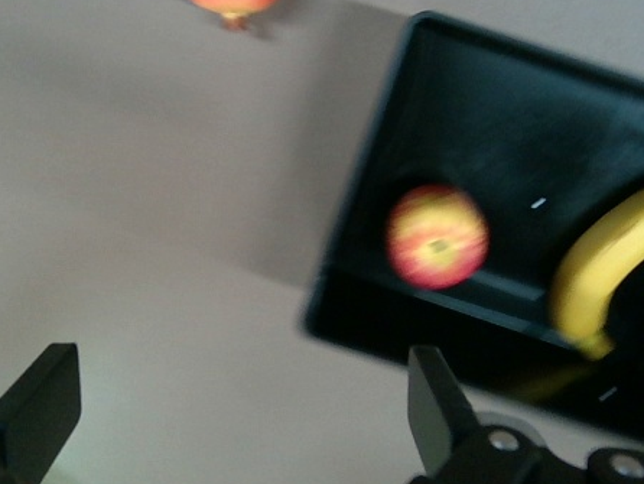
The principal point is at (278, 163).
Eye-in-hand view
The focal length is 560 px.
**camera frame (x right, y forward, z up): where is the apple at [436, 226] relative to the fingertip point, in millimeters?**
(123, 234, 18)

